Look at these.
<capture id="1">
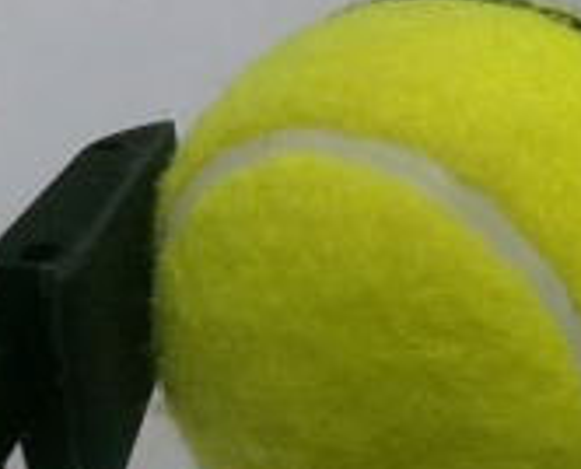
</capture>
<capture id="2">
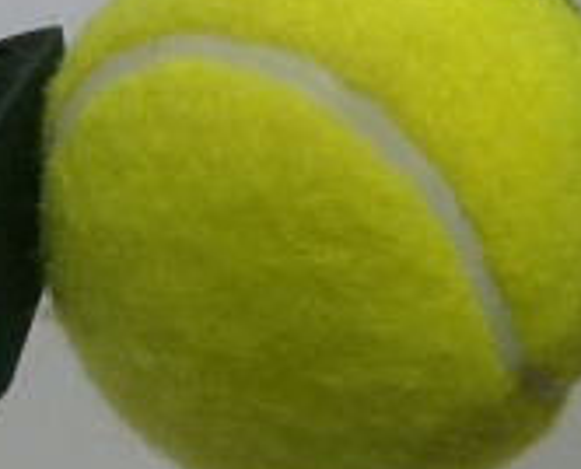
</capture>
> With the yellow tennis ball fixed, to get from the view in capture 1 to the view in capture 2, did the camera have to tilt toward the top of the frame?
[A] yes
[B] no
B
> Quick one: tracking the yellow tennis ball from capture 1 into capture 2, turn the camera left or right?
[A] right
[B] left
B
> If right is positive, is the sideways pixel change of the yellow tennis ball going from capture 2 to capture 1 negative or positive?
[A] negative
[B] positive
B
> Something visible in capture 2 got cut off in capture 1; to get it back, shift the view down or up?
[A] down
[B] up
A
